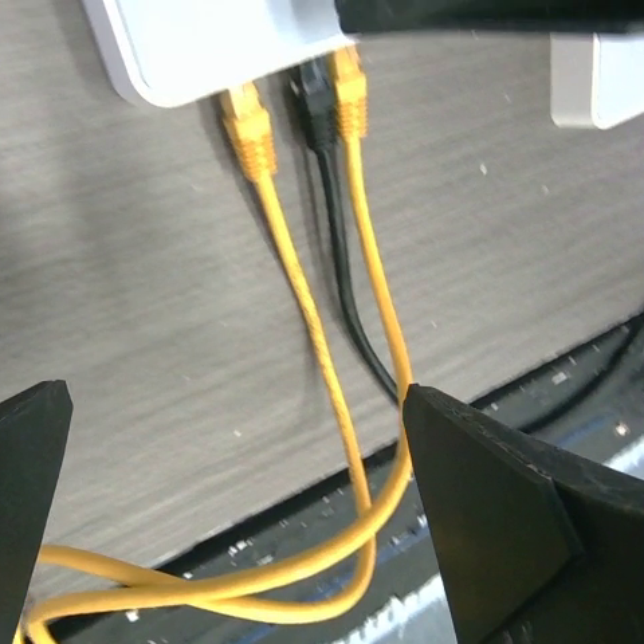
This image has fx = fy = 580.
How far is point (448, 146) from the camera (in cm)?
26.0
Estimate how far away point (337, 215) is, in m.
0.238
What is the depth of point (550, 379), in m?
0.353
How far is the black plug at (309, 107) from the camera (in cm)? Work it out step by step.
Real size: about 1.6 cm
Opposite edges: (294, 110), (337, 102)
Apparent size = sqrt((337 - 294)^2 + (110 - 102)^2) = 44 px
Depth = focal length * real size / apparent size = 580 * 1.6 / 44 = 21.1 cm
